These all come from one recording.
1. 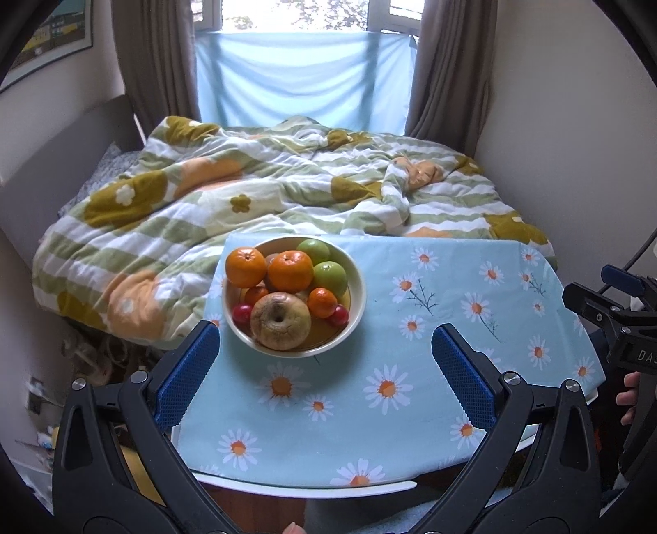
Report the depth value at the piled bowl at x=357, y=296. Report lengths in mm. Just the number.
349
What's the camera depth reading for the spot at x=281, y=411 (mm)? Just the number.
257
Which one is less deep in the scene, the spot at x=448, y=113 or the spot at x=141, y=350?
spot at x=141, y=350
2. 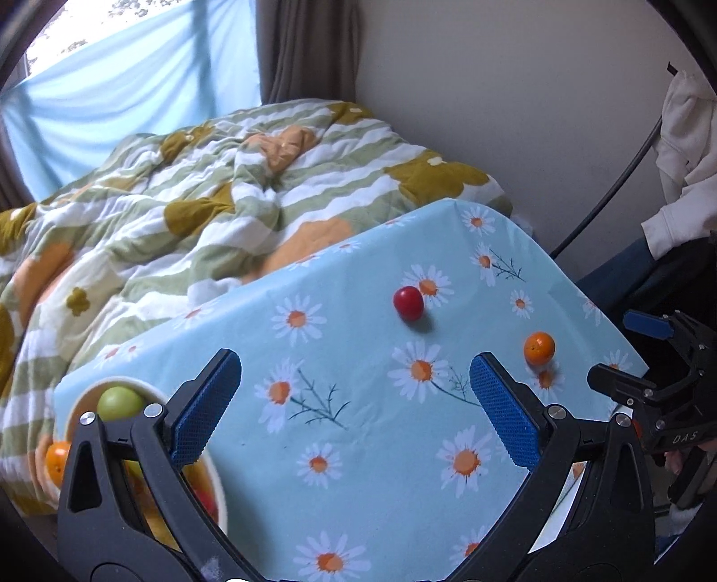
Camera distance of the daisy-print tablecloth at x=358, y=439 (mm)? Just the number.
206
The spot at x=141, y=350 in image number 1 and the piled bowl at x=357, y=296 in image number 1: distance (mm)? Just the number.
821
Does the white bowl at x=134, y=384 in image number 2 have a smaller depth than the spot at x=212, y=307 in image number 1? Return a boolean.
True
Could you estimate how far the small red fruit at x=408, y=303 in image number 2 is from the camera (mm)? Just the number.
266
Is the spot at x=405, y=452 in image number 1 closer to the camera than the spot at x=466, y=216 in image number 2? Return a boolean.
True
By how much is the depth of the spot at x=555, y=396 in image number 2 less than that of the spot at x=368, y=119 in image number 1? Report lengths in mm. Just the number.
1207
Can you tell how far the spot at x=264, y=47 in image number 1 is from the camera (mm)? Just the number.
1068
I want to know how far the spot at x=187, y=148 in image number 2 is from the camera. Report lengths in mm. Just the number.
746
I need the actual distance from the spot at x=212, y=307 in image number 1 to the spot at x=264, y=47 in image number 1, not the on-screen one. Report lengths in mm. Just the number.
1454
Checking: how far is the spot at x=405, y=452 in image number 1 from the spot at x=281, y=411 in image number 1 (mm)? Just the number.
160
